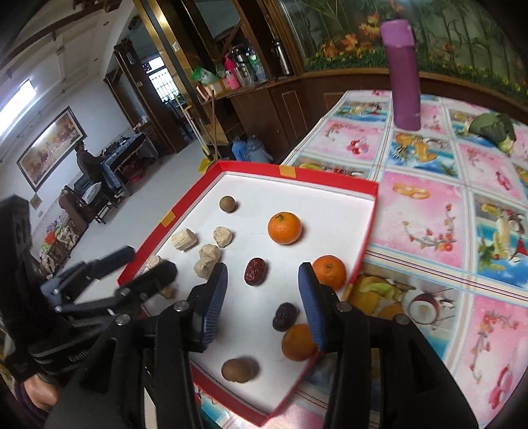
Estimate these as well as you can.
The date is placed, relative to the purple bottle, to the left in this shot.
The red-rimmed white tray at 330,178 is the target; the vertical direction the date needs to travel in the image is up.
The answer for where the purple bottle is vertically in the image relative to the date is up.
